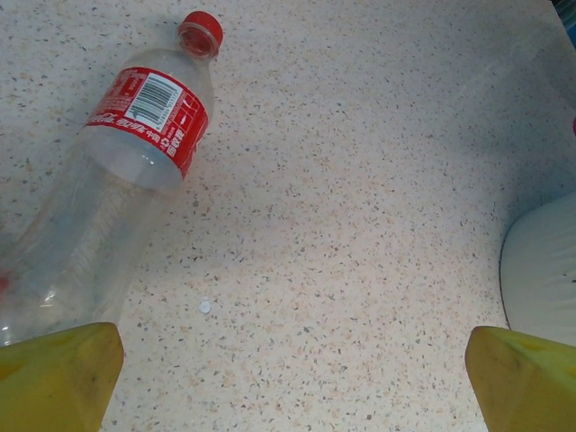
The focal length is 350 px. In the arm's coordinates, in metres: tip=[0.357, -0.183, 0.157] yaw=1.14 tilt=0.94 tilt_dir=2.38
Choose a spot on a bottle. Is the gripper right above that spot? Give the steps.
Bottle: at (67, 272)
Where the gripper would land: (201, 353)
Offset right in the picture ≈ -0.083 m
Offset up in the picture ≈ 0.043 m
Picture right, in the arm's axes = (cos(yaw), sin(yaw)) = (cos(1.14), sin(1.14)) = (0.418, 0.909)
Picture up, in the arm's axes = (-sin(yaw), cos(yaw)) = (-0.909, 0.418)
Move = offset right * picture right + offset up * picture up = -0.083 * (0.418, 0.909) + 0.043 * (-0.909, 0.418) = (-0.074, -0.057) m
Goal = tip + move = (0.357, -0.183) + (-0.074, -0.057) = (0.283, -0.240) m
Distance to move = sqrt((-0.074)^2 + (-0.057)^2) = 0.093 m
Lined up (within 0.02 m)? 0.093 >= 0.02, so no
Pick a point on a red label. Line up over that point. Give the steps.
Red label: at (147, 103)
Where the gripper would land: (201, 353)
Offset right in the picture ≈ -0.053 m
Offset up in the picture ≈ 0.125 m
Picture right, in the arm's axes = (cos(yaw), sin(yaw)) = (cos(1.14), sin(1.14)) = (0.418, 0.909)
Picture up, in the arm's axes = (-sin(yaw), cos(yaw)) = (-0.909, 0.418)
Move = offset right * picture right + offset up * picture up = -0.053 * (0.418, 0.909) + 0.125 * (-0.909, 0.418) = (-0.136, 0.004) m
Goal = tip + move = (0.357, -0.183) + (-0.136, 0.004) = (0.221, -0.179) m
Distance to move = sqrt((-0.136)^2 + 0.004^2) = 0.136 m
Lined up already (within 0.02 m)? 0.136 >= 0.02, so no
